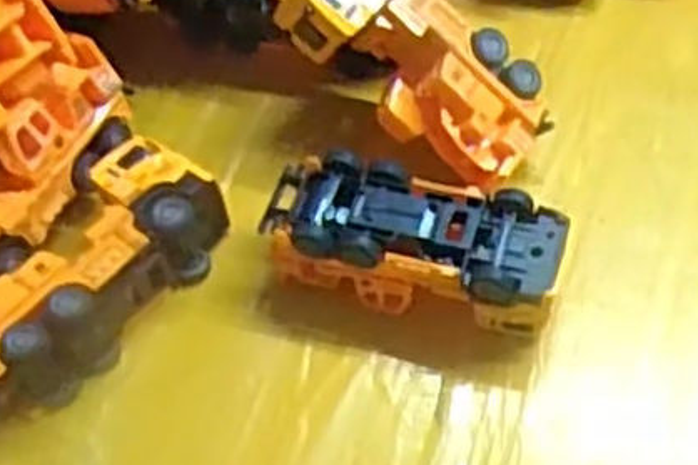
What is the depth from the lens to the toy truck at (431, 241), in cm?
38.5
